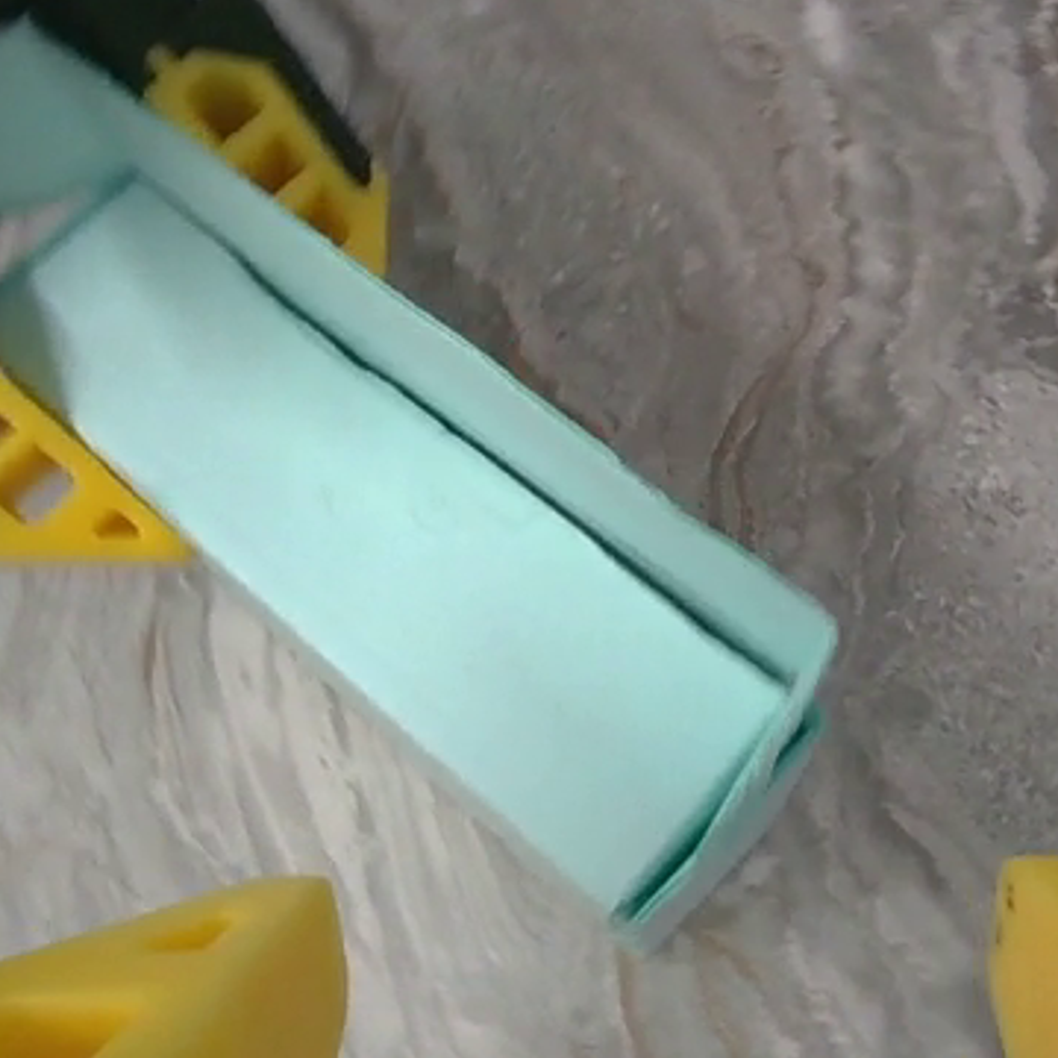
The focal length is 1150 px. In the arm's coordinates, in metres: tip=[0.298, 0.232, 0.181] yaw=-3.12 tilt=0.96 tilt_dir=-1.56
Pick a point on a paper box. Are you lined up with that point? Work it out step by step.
Paper box: at (418, 574)
Spot straight below the gripper: (653, 1055)
Gap right in the picture ~ -0.035 m
Gap up in the picture ~ 0.060 m
Picture right, in the arm's axes = (cos(yaw), sin(yaw)) = (cos(-3.12), sin(-3.12)) = (-1.000, -0.022)
Picture up, in the arm's axes = (-sin(yaw), cos(yaw)) = (0.022, -1.000)
Move = gap right * picture right + gap up * picture up = -0.035 * (-1.000, -0.022) + 0.060 * (0.022, -1.000) = (0.036, -0.059) m
New position = tip + move = (0.298, 0.232) + (0.036, -0.059) = (0.334, 0.173) m
Length of the move = sqrt(0.036**2 + (-0.059)**2) = 0.069 m
Lined up (within 0.02 m)? 0.069 >= 0.02, so no
